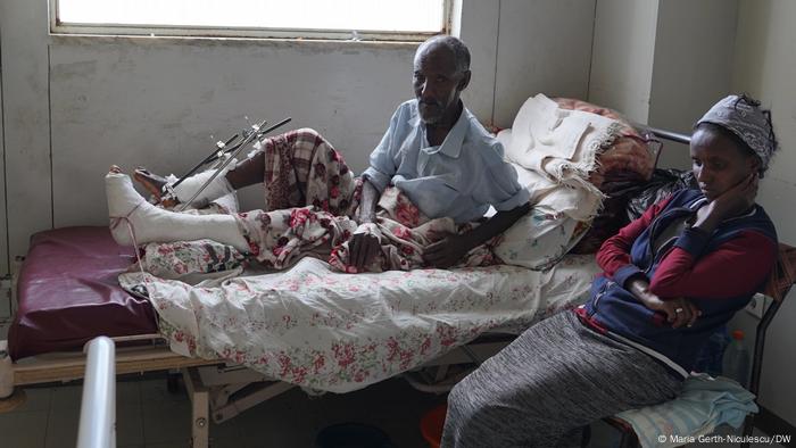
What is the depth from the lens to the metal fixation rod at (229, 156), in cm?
269.7
